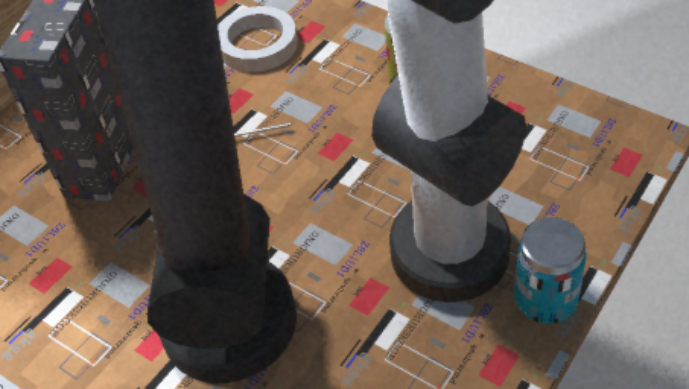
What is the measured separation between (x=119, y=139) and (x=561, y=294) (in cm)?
55.5

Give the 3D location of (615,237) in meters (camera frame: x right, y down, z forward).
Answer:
(0.302, 0.049, 1.012)

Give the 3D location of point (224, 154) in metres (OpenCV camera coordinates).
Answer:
(-0.096, -0.033, 0.755)

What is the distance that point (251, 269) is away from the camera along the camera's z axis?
872mm

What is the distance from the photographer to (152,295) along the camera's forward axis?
2.827 ft

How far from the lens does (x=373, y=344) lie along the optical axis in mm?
958

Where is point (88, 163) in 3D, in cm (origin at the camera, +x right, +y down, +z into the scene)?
(-28.5, -3.6, 106.4)

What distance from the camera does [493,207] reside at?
101.1 centimetres

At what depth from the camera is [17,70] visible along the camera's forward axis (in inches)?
37.92

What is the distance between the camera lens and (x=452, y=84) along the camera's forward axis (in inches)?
29.88

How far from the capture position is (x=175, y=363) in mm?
951

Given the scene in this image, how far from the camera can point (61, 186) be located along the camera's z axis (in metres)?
1.11

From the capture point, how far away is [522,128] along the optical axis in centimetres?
85.4
